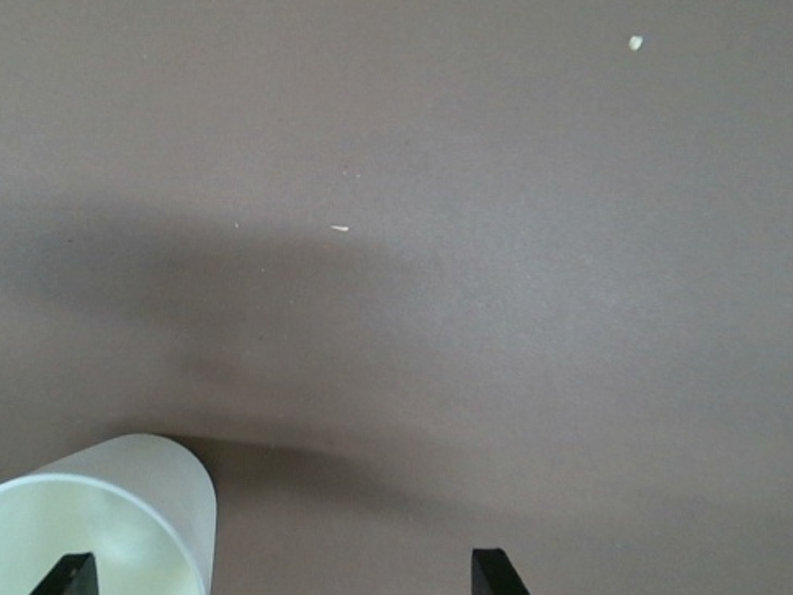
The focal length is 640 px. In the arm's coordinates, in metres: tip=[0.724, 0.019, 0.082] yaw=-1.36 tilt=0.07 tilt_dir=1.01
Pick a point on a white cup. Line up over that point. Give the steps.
White cup: pixel (4, 554)
Going straight down, the gripper lands at: (307, 469)
Error right in the picture ≈ -0.094 m
Error up in the picture ≈ -0.014 m
Picture right, in the arm's axes = (cos(yaw), sin(yaw)) = (cos(-1.36), sin(-1.36)) = (0.209, -0.978)
Picture up, in the arm's axes = (-sin(yaw), cos(yaw)) = (0.978, 0.209)
Move = error right · picture right + error up · picture up = -0.094 · (0.209, -0.978) + (-0.014) · (0.978, 0.209) = (-0.033, 0.089) m
New position = tip + move = (0.724, 0.019) + (-0.033, 0.089) = (0.691, 0.108) m
Distance to move = √((-0.033)² + 0.089²) = 0.095 m
Lined up before moving (within 0.02 m)? 0.095 ≥ 0.02, so no
